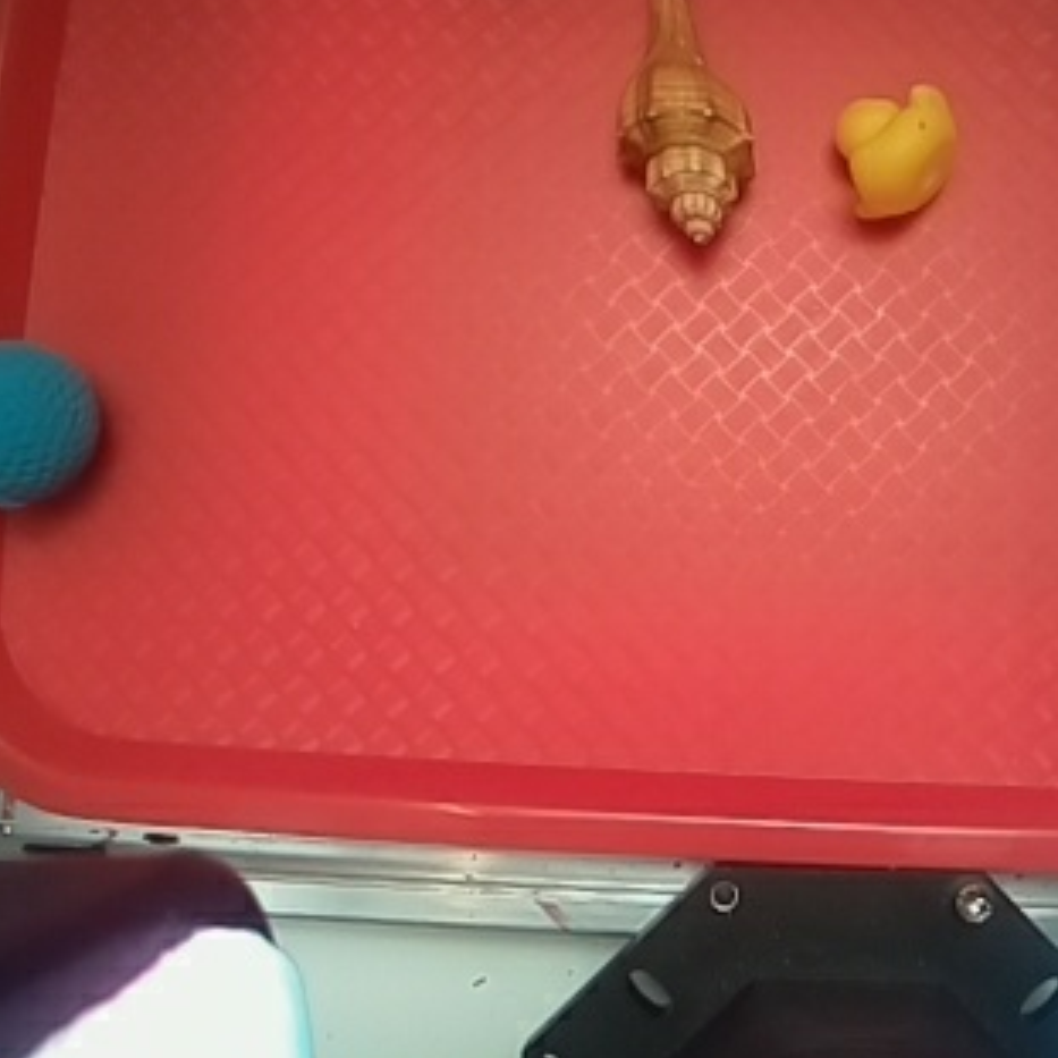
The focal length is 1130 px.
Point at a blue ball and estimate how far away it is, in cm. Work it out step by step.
Position in the image: (15, 420)
Endpoints: (11, 341), (11, 508)
Size in pixels = 508 − 341 = 167 px
Real size ≈ 4.5 cm
Distance = focal length × real size ÷ size in pixels = 1130 × 4.5 ÷ 167 = 30.4 cm
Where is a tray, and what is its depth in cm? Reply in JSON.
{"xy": [739, 709], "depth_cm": 30.9}
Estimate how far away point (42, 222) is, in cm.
32.1
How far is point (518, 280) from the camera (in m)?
0.320
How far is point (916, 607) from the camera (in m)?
0.311
